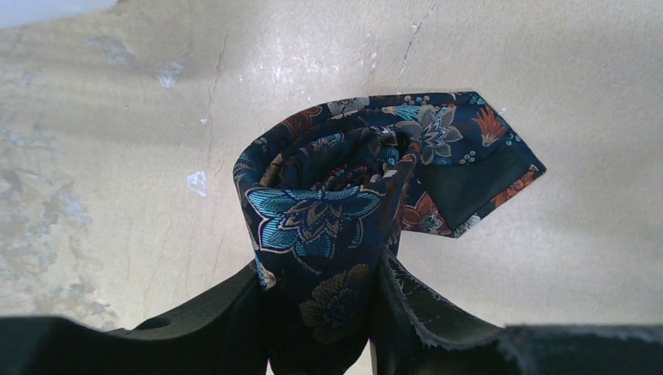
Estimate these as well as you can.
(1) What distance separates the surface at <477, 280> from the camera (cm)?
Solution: I'd estimate 21.8 cm.
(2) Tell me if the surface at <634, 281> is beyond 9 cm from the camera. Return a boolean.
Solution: true
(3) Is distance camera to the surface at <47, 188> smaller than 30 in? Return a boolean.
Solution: true
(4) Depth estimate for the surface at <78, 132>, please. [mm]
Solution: 257 mm from the camera.
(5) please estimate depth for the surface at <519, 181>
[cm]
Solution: Roughly 19.1 cm from the viewpoint.
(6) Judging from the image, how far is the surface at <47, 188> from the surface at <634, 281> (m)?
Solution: I get 0.391 m.
